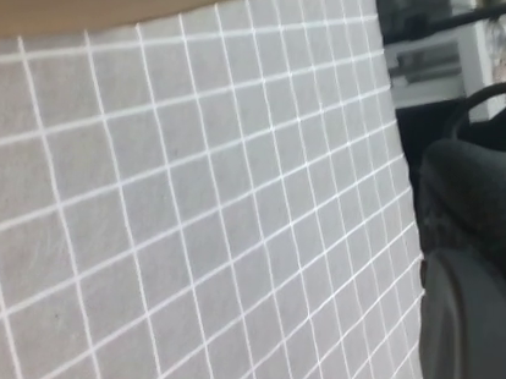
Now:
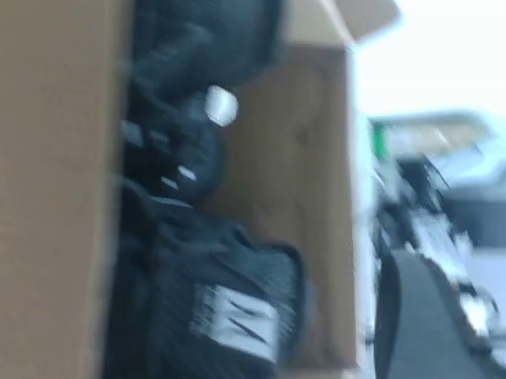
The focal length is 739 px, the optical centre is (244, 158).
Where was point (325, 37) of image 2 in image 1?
out of view
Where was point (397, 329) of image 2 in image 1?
on the gripper
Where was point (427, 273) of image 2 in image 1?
on the gripper
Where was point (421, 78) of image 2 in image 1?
out of view
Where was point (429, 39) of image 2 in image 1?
out of view
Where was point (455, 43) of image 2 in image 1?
out of view
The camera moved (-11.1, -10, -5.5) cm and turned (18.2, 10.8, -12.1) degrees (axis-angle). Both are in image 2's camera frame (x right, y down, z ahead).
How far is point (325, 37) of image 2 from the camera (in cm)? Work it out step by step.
Match in image 1: out of view, so can't triangulate
Estimated depth ≈ 45.2 cm
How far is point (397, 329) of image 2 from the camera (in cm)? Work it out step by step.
Match in image 1: it moves with the camera, so can't triangulate
Estimated depth ≈ 8.6 cm
